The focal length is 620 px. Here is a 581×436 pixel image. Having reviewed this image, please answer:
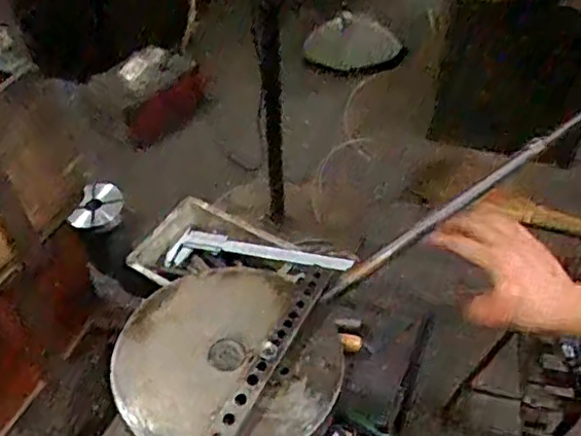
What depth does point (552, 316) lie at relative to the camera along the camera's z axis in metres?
0.522

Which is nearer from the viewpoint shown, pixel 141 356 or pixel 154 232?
pixel 141 356

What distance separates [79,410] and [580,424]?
1.779ft

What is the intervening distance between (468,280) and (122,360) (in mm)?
340

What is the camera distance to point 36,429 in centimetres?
60.7

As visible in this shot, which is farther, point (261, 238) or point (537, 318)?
point (261, 238)

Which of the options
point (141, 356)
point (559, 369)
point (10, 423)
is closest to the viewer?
point (141, 356)

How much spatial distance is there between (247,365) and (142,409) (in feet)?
0.294

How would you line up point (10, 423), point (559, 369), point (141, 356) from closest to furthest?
point (141, 356)
point (10, 423)
point (559, 369)

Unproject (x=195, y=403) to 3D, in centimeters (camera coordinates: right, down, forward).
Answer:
(-7.4, 14.6, 48.4)

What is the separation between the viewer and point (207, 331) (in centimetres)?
53.8

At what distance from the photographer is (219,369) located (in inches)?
19.99

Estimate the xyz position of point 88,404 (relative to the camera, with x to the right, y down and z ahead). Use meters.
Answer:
(-0.215, 0.199, 0.651)

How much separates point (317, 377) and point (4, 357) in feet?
1.057

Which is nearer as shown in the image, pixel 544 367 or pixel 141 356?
pixel 141 356

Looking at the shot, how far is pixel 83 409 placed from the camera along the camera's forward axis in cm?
64.6

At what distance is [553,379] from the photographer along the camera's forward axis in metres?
0.721

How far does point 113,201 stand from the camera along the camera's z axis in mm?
720

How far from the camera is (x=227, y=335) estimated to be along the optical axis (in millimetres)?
531

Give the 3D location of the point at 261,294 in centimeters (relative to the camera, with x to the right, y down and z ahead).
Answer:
(-2.6, 6.9, 55.6)

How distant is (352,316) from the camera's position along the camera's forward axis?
2.292 feet

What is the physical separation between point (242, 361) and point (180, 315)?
7.8cm

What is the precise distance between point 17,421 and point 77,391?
0.218 feet
